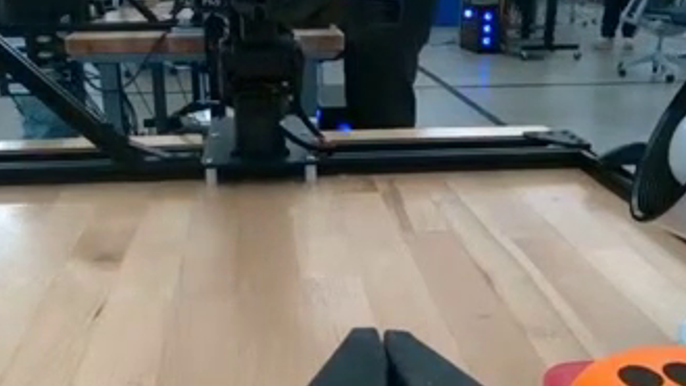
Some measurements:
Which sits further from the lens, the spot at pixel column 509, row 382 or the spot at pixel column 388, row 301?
The spot at pixel column 388, row 301

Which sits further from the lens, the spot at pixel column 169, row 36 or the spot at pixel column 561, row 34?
The spot at pixel column 561, row 34

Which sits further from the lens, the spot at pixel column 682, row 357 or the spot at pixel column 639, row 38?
The spot at pixel column 639, row 38

